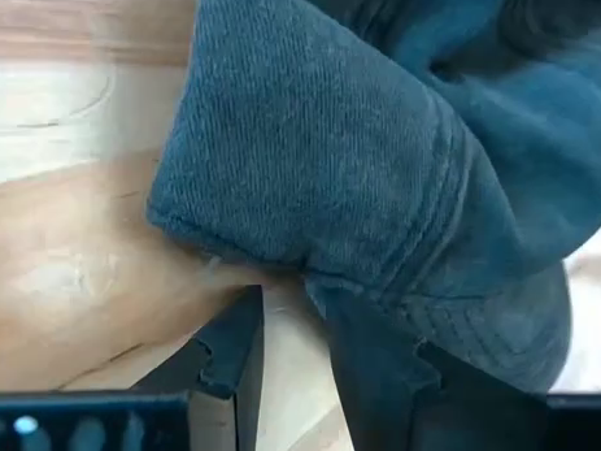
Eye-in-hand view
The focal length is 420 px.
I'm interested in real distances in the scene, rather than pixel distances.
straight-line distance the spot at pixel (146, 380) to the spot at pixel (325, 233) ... 58 mm.
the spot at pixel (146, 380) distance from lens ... 60 mm.
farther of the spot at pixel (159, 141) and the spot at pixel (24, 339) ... The spot at pixel (159, 141).
